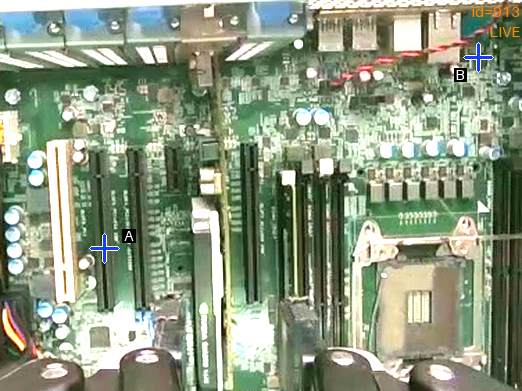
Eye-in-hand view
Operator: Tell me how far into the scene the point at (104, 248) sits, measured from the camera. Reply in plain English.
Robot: 29.3 centimetres or so.
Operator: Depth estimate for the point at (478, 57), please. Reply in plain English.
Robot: Looks like 31.2 centimetres.
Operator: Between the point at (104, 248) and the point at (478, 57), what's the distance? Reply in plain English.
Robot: Close to 23.2 centimetres.
